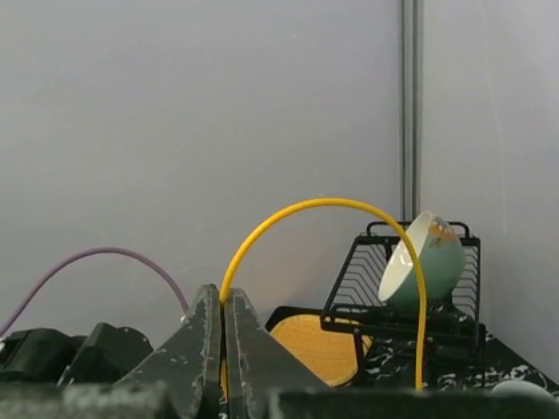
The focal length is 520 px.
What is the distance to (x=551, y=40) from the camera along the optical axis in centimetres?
73.0

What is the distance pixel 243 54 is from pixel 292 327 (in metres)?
0.531

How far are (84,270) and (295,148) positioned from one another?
434mm

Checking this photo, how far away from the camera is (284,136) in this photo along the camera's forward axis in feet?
3.104

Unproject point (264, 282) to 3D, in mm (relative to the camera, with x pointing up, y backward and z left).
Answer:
(-147, -1053, 31)

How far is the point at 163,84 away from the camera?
2.696 ft

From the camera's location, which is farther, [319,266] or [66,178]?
[319,266]

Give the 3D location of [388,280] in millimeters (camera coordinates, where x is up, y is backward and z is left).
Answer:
(-113, -842, -171)

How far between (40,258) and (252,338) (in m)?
0.846

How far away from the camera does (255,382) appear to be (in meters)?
0.077

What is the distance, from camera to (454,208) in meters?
1.019

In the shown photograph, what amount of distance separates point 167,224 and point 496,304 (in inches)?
24.44

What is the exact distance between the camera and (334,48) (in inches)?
36.27

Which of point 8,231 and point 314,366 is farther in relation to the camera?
point 314,366

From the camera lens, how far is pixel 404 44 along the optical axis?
0.965 metres

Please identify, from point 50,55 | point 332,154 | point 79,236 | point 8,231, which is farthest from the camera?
point 332,154

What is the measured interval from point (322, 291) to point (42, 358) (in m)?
0.689

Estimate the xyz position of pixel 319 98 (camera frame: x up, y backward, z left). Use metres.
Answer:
(0.197, -0.946, -0.069)

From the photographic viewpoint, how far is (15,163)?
0.771 metres

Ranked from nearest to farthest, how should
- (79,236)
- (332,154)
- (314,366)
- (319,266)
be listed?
(79,236), (314,366), (332,154), (319,266)

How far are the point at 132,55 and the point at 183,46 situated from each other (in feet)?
0.265

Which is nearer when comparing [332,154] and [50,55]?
[50,55]

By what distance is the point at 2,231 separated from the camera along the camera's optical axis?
800 millimetres
